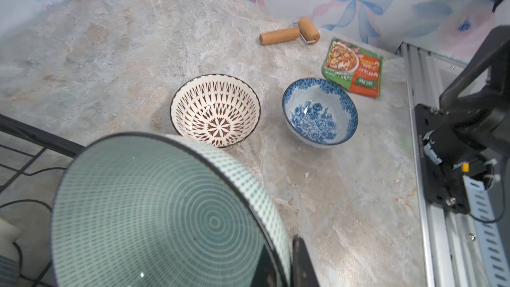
Please report the distance between the lens and the blue floral bowl at <320, 113>. (Unit: centimetres)
Answer:
37.1 cm
To pick up the blue floral bowl at <320, 113>, how wide is it across (centimetres)?
Answer:
10.9 cm
